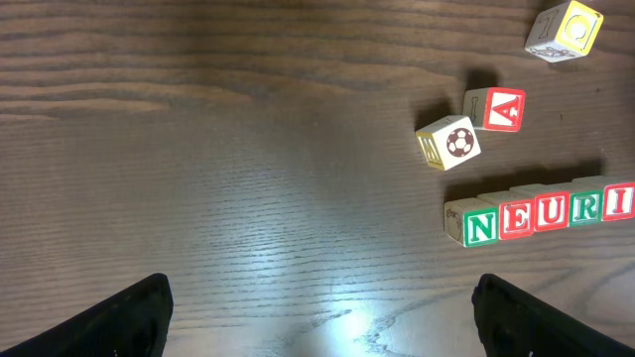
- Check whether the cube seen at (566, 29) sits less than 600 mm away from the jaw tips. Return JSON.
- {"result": true}
